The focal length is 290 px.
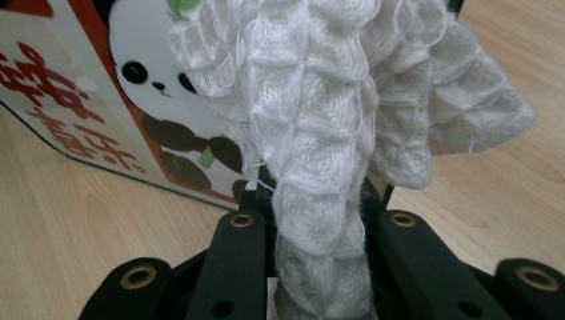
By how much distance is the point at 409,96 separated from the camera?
7.0cm

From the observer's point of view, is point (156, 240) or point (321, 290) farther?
point (156, 240)

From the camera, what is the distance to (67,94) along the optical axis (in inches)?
7.02

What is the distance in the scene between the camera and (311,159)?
0.203 feet

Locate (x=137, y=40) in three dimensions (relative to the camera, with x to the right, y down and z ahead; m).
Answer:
(-0.059, -0.049, 0.117)

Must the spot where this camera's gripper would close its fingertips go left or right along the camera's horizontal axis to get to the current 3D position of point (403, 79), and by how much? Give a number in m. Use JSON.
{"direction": "right", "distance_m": 0.020}

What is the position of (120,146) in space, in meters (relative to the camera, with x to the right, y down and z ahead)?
(-0.118, -0.010, 0.211)

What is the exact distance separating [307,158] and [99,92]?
0.152 meters

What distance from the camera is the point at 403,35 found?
62 millimetres

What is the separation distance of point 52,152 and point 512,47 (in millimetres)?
433

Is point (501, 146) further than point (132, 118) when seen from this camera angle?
Yes

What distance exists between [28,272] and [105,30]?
0.252m

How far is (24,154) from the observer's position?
304mm

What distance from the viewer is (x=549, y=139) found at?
0.652ft

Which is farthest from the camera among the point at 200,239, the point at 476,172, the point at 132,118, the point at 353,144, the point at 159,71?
the point at 200,239

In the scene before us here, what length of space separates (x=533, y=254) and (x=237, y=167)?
189 millimetres

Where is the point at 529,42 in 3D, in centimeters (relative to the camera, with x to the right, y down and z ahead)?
(19.6, -9.3, 22.7)

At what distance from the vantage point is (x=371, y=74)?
0.068 metres

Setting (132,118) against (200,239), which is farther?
(200,239)

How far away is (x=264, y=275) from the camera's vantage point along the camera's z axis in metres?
0.056

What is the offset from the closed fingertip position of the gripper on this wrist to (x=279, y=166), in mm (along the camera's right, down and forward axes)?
(-9, -5, -47)

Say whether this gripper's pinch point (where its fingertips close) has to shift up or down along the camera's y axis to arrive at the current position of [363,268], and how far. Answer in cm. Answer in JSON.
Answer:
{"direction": "down", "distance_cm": 1.9}

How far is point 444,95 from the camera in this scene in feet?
0.229

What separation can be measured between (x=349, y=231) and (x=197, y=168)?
14.3cm

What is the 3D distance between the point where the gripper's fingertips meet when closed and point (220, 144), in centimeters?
6.1

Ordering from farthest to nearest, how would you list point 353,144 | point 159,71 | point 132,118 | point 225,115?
point 132,118 > point 159,71 > point 225,115 > point 353,144
